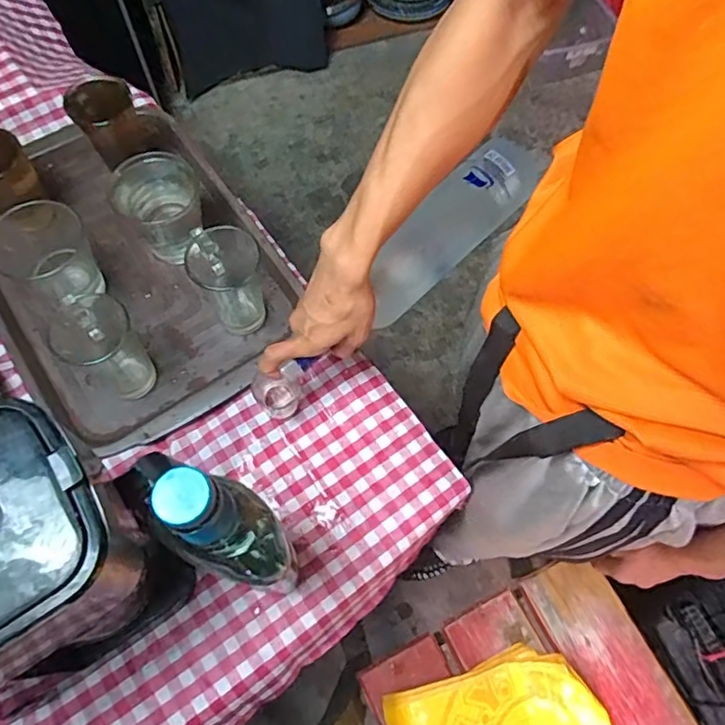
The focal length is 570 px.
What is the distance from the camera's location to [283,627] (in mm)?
524

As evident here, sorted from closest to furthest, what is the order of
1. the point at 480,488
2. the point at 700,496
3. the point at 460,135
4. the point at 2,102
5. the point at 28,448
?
the point at 28,448 → the point at 700,496 → the point at 460,135 → the point at 480,488 → the point at 2,102

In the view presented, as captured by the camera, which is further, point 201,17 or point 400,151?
point 201,17

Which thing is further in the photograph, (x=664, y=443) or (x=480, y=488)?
(x=480, y=488)

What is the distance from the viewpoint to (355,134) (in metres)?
1.590

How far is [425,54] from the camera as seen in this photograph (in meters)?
0.391

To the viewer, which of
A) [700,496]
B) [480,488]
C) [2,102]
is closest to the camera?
[700,496]

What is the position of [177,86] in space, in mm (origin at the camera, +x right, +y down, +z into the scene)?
(-522, -778, 1596)

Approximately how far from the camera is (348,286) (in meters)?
0.475

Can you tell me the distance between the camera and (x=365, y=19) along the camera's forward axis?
5.595 ft

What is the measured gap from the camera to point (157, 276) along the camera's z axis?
667 millimetres

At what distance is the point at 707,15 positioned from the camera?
0.249m

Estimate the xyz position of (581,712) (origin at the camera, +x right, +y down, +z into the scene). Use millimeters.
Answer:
(268, 430, 696)

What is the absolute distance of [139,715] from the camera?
1.610 ft

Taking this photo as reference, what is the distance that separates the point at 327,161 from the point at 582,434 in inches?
53.02

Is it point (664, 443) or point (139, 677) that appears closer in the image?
point (664, 443)

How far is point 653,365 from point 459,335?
1028mm

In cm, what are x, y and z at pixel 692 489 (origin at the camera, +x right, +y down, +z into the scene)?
(22.0, 8.4, 37.9)

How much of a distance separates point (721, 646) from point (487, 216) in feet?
2.007

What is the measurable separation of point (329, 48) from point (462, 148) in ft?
5.075

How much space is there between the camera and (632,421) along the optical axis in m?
0.366

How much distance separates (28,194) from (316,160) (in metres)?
1.018

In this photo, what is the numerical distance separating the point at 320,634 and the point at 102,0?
54.21 inches
